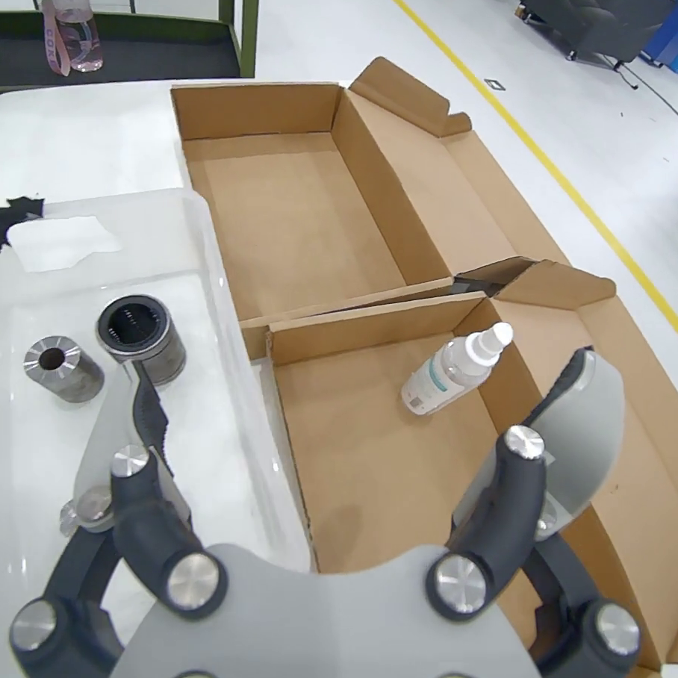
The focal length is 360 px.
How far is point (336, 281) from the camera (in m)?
0.39
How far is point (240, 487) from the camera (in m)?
0.29
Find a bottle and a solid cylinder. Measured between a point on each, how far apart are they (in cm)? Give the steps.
Bottle: at (463, 364), depth ≈ 25.3 cm
Solid cylinder: at (54, 361), depth ≈ 26.4 cm
Difference across the image ≈ 30.3 cm
Depth difference = 26.4 - 25.3 = 1.1 cm
Straight-line distance = √(difference across the image² + depth difference²) = √(30.3² + 1.1²) = 30.3 cm
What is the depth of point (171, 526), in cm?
7.2
